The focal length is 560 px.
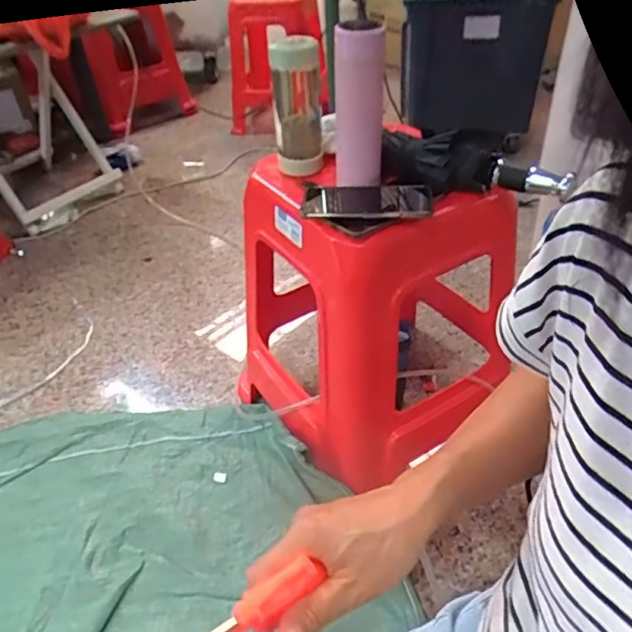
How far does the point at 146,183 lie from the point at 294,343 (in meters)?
0.851

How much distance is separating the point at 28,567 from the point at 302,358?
0.597 meters

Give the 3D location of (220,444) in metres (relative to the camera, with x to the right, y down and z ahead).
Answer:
(-0.174, 0.235, 1.019)

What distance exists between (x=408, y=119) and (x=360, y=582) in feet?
4.836

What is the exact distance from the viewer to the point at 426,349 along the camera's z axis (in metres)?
1.174

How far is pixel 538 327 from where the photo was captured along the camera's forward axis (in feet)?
1.135

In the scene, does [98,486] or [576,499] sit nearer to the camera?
[576,499]

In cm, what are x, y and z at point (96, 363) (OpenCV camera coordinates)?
(-47.1, 10.2, 119.4)

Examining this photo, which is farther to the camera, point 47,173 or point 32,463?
point 47,173

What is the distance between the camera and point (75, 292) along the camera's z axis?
133.9cm

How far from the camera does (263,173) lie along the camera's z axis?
2.614 feet

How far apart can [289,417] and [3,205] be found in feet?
3.733

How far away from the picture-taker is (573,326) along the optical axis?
0.923ft

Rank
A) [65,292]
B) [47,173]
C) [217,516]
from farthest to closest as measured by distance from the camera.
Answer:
[47,173], [65,292], [217,516]

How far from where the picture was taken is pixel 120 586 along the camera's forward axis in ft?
2.760

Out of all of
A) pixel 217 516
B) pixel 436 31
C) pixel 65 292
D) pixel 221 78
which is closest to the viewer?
pixel 217 516

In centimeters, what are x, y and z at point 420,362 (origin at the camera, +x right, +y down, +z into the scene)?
(21.6, 9.7, 115.6)

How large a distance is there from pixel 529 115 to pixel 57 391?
140.4cm

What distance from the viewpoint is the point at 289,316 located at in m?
1.059

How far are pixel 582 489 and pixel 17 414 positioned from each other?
3.597ft

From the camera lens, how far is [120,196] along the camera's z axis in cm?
162.3

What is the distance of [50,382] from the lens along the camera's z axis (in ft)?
3.756
